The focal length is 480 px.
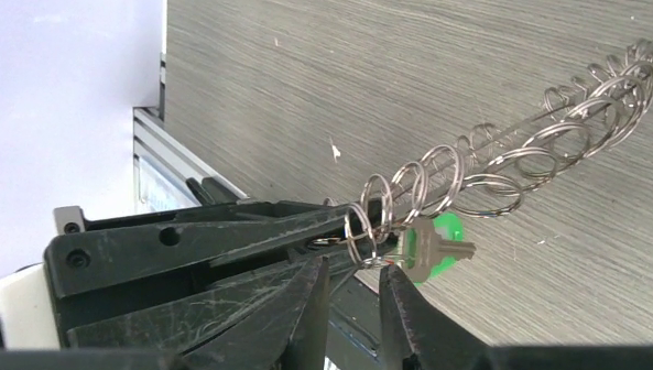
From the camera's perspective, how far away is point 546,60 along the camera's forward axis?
271 millimetres

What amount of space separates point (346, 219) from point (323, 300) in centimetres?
4.4

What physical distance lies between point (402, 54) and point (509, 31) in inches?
3.28

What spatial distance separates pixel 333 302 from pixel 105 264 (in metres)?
0.303

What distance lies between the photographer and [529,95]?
281mm

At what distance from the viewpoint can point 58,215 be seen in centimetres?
19.6

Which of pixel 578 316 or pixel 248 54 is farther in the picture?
pixel 248 54

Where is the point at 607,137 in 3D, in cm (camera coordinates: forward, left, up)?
(24.1, -14.8, 2.5)

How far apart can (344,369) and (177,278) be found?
32.0cm

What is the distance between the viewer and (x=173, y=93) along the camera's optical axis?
625mm

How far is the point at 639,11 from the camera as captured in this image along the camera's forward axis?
0.763ft

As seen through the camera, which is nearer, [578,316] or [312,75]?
[578,316]

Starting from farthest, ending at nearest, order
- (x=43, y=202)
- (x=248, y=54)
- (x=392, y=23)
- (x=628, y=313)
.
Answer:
(x=43, y=202), (x=248, y=54), (x=392, y=23), (x=628, y=313)

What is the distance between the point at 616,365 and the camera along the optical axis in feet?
0.103

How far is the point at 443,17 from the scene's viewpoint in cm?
31.8

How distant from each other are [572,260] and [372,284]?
0.176 m

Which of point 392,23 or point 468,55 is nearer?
point 468,55

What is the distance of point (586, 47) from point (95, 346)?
0.272 m

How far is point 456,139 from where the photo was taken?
0.322 metres

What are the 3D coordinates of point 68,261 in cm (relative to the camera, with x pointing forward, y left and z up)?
(17.3, 9.1, -2.7)

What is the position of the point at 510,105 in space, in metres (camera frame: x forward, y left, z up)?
(0.291, -0.114, 0.050)

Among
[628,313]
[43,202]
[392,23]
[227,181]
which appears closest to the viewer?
[628,313]

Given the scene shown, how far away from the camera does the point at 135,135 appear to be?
73.6cm
